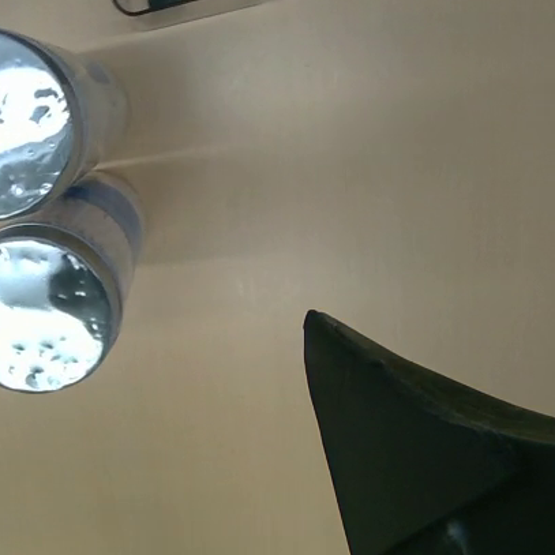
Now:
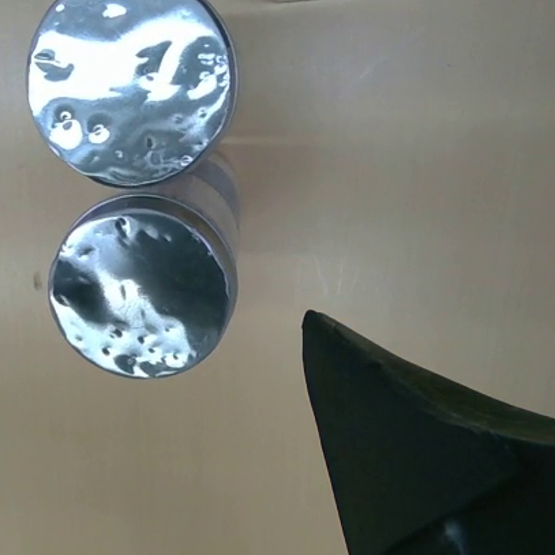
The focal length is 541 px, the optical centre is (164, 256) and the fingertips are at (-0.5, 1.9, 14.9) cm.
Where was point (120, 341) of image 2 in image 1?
[22, 361]
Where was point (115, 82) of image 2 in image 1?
out of view
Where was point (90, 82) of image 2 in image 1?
out of view
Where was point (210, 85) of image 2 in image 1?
[54, 118]
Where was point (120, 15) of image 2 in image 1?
out of view
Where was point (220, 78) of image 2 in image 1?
[61, 111]
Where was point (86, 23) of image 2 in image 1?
out of view
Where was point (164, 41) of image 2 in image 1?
[6, 87]
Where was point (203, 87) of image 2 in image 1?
[48, 122]
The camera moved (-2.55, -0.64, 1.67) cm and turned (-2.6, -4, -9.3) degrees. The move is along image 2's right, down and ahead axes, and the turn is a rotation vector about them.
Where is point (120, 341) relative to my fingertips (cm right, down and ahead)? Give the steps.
In image 1: (22, 361)
Lens distortion: small
Corrected for the turn = (22, 361) rotated by (2.6, 4, 9.3) degrees = (50, 314)
Shift in x = 50 - 120 = -70 px
Pixels from centre = 50 - 164 = -114 px
Depth = (focal length * move right - pixels from centre * move ahead) / shift = (541 * (-2.55) - (-114) * 1.67) / (-70) = (-1379.55 - (-190.38)) / (-70) = -1189.17 / (-70) = 17.0 cm
Right of the camera = (x - centre x) * depth / focal length = (120 - 164) * 17.0 / 541 = -1.4 cm
Down from the camera = (y - centre y) * depth / focal length = (341 - 256) * 17.0 / 541 = 2.7 cm
From the fingertips = (right, down, depth) - fingertips = (-1.4, 2.7, 17.0) - (-0.5, 1.9, 14.9) = (-0.9, 0.8, 2.1) cm
Between the fingers? no
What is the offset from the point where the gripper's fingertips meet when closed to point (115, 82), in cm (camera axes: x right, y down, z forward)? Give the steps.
In image 1: out of view, so can't triangulate
Depth ~ 14.2 cm
Right of the camera = (x - centre x) * depth / focal length = (115 - 164) * 14.2 / 541 = -1.3 cm
Down from the camera = (y - centre y) * depth / focal length = (82 - 256) * 14.2 / 541 = -4.6 cm
From the fingertips = (right, down, depth) - fingertips = (-1.3, -4.6, 14.2) - (-0.5, 1.9, 14.9) = (-0.8, -6.5, -0.7) cm
Between the fingers? no
